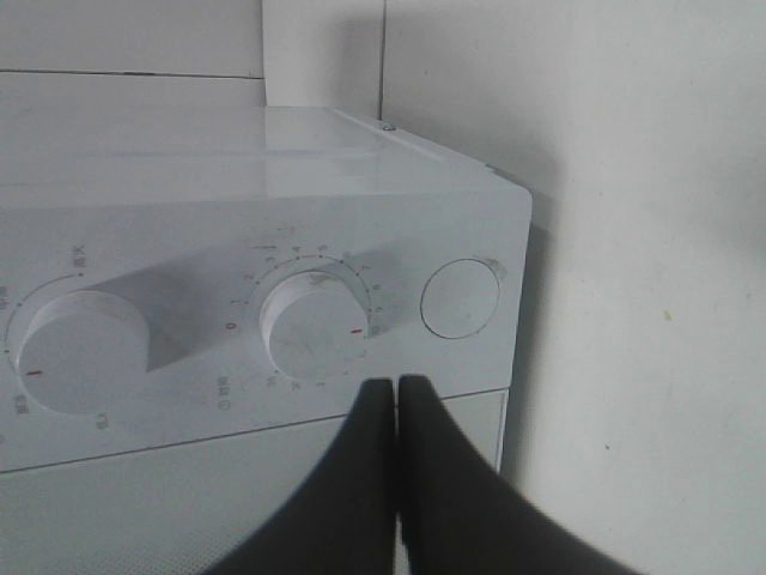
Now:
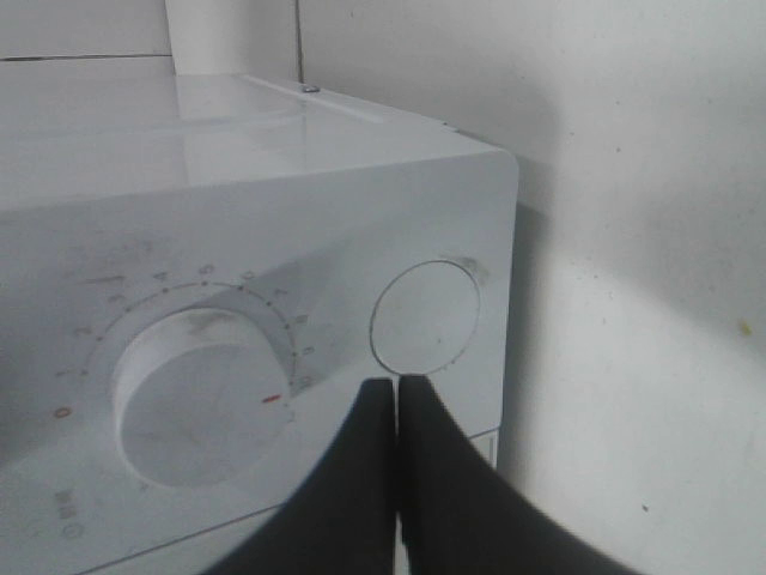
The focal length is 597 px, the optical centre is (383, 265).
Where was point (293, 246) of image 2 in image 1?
[377, 238]
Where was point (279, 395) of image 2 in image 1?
[361, 330]
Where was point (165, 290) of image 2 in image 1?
[298, 257]
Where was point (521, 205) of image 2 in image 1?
[535, 226]
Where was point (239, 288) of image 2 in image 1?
[341, 261]
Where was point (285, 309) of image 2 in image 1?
[368, 279]
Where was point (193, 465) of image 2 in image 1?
[304, 368]
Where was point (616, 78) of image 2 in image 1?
[602, 146]
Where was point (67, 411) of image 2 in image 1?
[233, 325]
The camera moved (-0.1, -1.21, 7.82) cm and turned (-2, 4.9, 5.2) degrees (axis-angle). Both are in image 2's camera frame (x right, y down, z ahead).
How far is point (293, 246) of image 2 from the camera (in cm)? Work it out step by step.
In image 1: (377, 238)
Lens distortion: small
Corrected for the turn = (377, 238) rotated by (2, -4.9, -5.2) degrees = (322, 220)
Parallax in x = 322 - 293 = 29 px
Pixels from centre = 322 - 383 = -61 px
Depth = (focal length * move right - pixels from centre * move ahead) / parallax = (597 * (-0.1) - (-61) * 7.82) / 29 = (-59.7 - (-477.02)) / 29 = 417.32 / 29 = 14.4 cm
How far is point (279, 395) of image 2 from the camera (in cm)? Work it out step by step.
In image 1: (361, 330)
Lens distortion: small
Corrected for the turn = (361, 330) rotated by (2, -4.9, -5.2) degrees = (315, 313)
Parallax in y = 313 - 395 = -82 px
Pixels from centre = 313 - 265 = 48 px
Depth = (focal length * move down - pixels from centre * move ahead) / parallax = (597 * (-1.21) - 48 * 7.82) / (-82) = (-722.37 - 375.36) / (-82) = -1097.73 / (-82) = 13.4 cm
